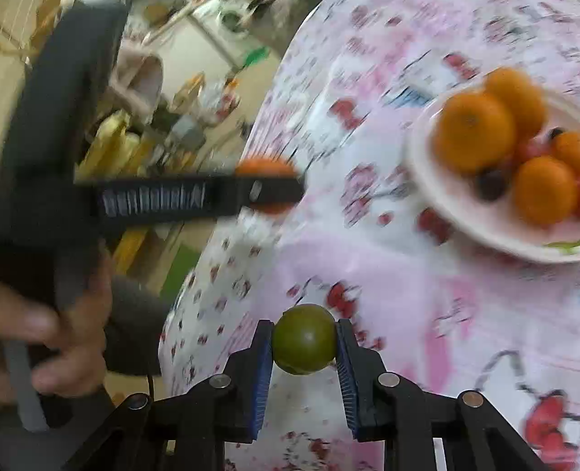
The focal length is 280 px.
- Camera-to-spot at pixel 523,227 range? Use a full sentence.
- The distance between the lens and the spot at pixel 523,227 is 13.7 centimetres.
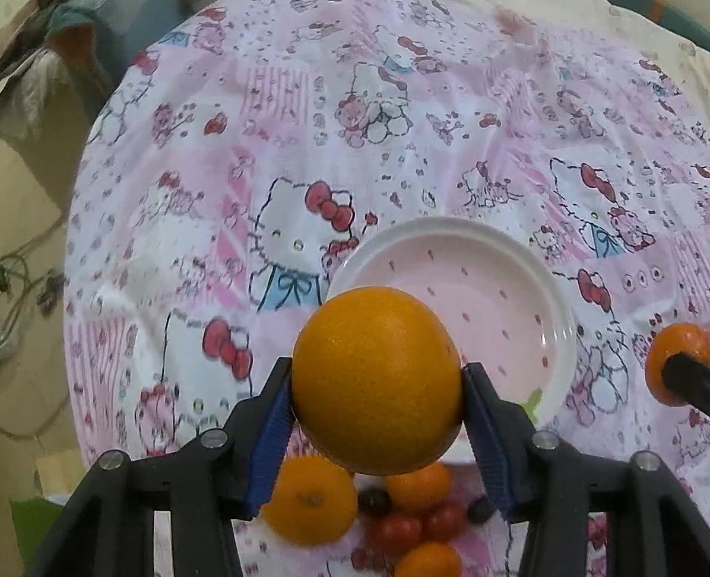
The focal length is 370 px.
- Camera-to-spot at pixel 484,334 range? Use a full sentence.
- The distance between the lens and the spot at pixel 484,334 is 28.4 centimetres.
